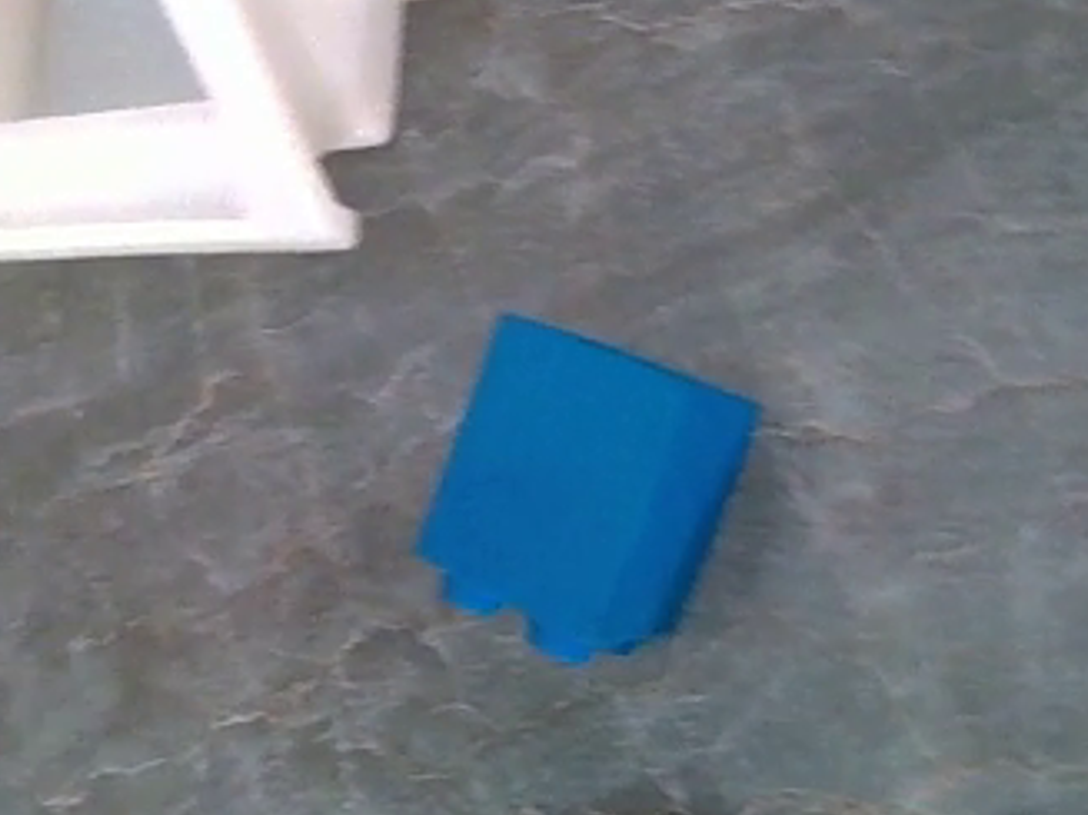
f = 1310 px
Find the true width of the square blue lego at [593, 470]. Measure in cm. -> 4
